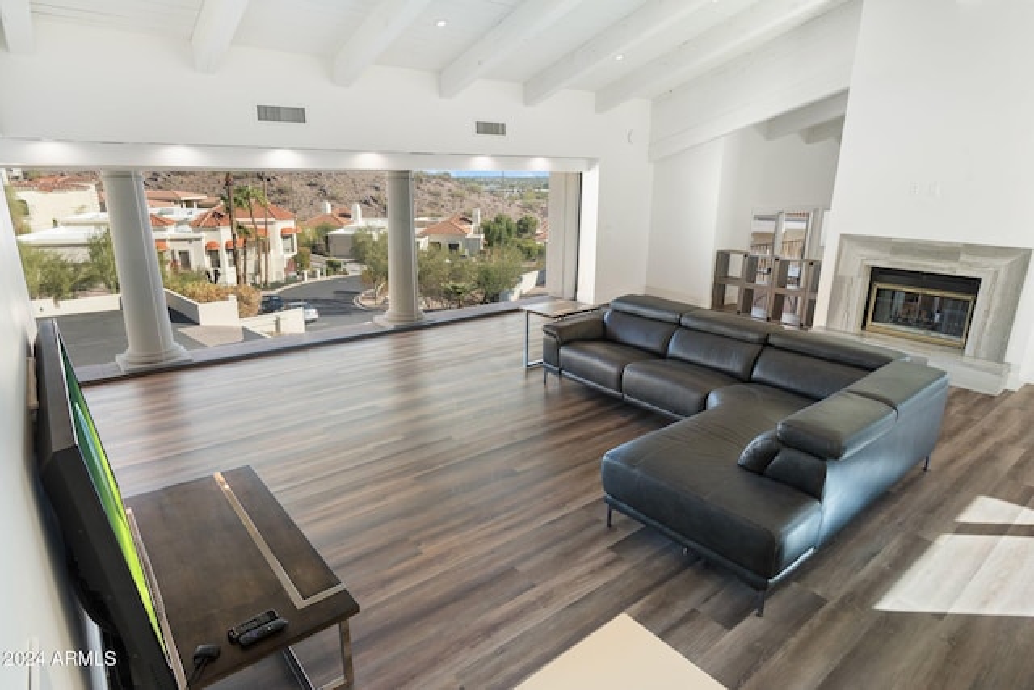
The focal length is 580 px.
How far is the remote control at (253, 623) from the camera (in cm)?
190.2
